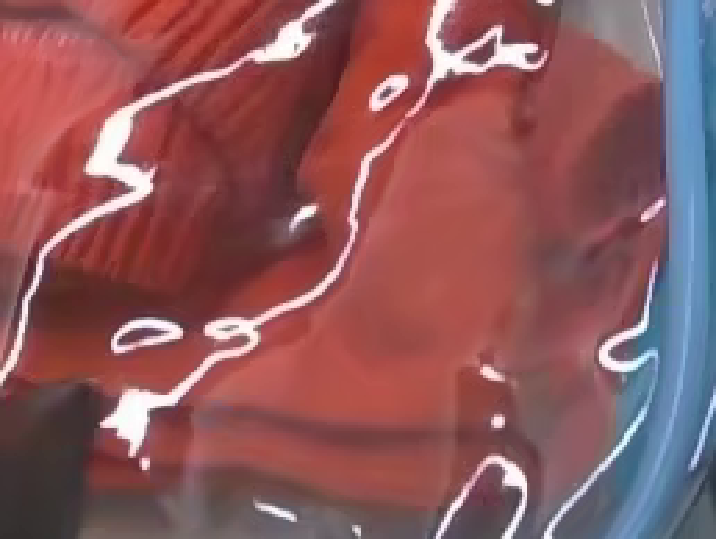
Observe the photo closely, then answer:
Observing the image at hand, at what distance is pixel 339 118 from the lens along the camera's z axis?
123 millimetres

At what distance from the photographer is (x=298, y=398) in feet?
0.357

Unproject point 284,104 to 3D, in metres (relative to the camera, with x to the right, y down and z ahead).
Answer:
(-0.008, -0.018, 0.123)

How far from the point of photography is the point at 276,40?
0.409 feet

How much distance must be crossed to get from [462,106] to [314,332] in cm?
2.9

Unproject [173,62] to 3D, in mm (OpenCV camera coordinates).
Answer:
(-21, -23, 126)

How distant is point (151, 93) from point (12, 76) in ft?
0.065

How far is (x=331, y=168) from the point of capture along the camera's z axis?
0.396ft

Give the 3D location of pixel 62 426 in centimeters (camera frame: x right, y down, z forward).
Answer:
(-2.4, 1.3, 8.6)

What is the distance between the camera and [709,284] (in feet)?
0.314

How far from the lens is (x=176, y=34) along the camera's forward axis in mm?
127

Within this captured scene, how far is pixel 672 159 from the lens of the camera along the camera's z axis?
0.102 m

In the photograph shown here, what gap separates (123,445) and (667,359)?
54mm

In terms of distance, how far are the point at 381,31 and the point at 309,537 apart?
5.6 centimetres

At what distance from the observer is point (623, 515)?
9.1 cm

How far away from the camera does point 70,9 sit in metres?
0.134
